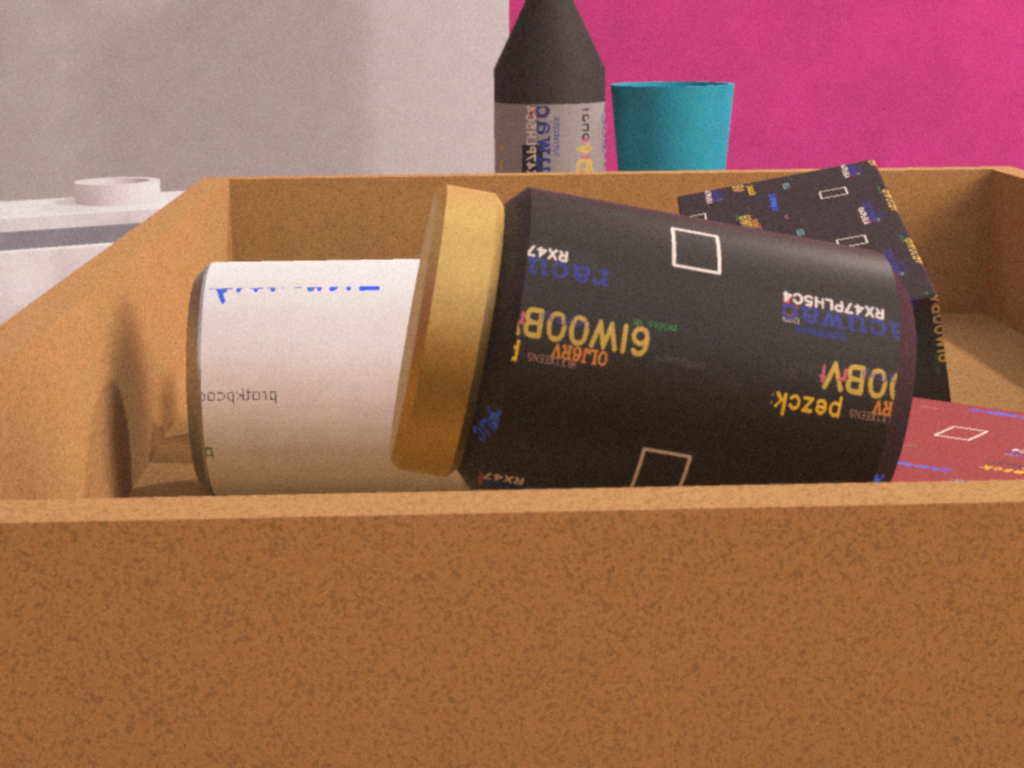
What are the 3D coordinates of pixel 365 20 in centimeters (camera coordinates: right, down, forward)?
(-32.8, -81.3, 394.3)

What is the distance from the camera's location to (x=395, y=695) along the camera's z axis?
28.9 cm

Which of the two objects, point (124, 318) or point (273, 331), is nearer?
point (273, 331)

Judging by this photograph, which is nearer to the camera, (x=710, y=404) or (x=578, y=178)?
(x=710, y=404)

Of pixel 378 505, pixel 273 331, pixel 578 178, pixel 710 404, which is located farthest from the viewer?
pixel 578 178

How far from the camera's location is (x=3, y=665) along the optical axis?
0.285m

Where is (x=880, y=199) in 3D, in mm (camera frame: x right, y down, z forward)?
(141, -70, 673)

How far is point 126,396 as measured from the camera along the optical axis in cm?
56.5

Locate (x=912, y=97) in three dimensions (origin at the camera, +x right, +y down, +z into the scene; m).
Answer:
(0.277, -0.198, 1.219)

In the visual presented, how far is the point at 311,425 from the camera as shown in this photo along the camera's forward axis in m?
0.527

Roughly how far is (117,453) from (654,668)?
0.297 meters

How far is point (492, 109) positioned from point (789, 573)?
12.057 ft

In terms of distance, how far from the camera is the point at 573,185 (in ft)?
2.822

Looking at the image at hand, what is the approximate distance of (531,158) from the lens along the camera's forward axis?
92.7 centimetres

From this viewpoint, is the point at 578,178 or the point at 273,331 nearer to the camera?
the point at 273,331

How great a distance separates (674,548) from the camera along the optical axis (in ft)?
0.939

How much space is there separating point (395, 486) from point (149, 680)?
262mm

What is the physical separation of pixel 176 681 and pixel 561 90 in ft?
2.191

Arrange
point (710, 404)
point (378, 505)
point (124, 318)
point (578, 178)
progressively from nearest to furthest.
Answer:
point (378, 505) → point (710, 404) → point (124, 318) → point (578, 178)

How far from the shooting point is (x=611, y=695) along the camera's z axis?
291 mm

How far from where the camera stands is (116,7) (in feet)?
13.449

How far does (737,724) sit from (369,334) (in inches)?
10.12

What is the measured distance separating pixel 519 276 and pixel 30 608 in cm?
12.8
